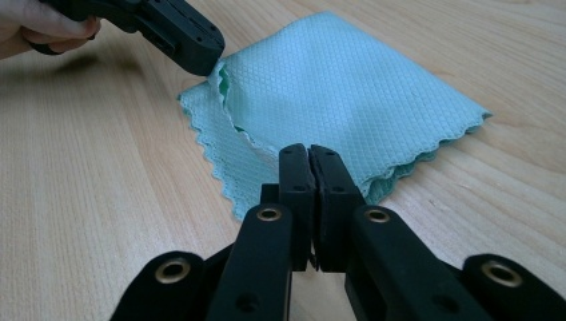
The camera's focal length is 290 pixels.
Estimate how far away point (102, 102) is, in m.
0.200
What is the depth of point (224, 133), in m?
0.164
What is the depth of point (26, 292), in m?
0.128
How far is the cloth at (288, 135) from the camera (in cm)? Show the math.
Real size ≈ 12.8 cm
Opposite edges: (215, 174), (421, 67)
Size in the image = √((421 - 215)² + (174 - 67)²) = 232 px
Depth = focal length × real size / size in the image = 290 × 12.8 / 232 = 16.0 cm
